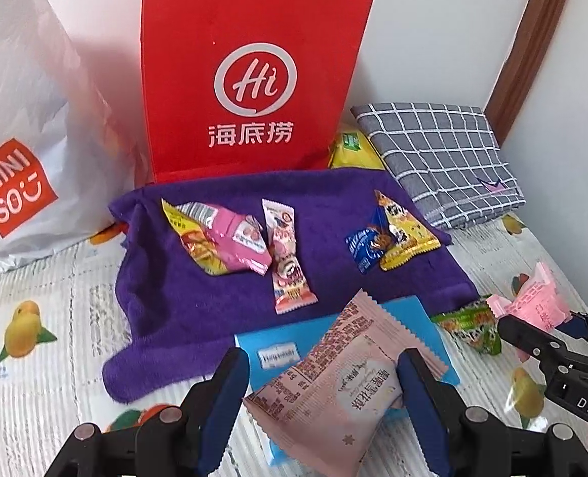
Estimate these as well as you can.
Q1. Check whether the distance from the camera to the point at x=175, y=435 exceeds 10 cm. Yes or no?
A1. No

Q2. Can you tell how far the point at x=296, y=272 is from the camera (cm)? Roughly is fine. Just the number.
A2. 29

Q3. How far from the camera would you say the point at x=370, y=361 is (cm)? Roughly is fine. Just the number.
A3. 11

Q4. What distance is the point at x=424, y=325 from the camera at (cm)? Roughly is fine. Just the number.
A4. 22

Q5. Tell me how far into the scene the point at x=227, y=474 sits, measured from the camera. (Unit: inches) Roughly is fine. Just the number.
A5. 7

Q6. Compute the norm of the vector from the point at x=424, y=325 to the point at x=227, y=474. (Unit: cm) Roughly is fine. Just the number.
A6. 19

